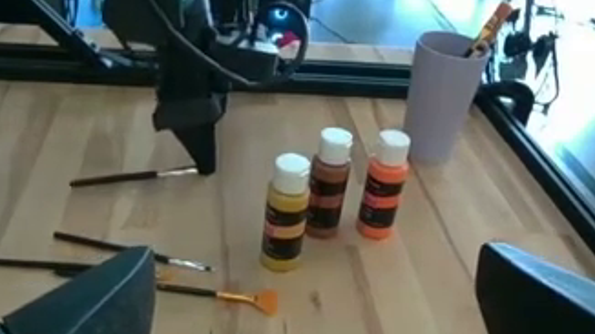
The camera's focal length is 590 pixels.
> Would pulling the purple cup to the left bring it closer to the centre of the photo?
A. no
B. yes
B.
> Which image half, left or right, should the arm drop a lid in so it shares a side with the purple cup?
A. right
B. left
A.
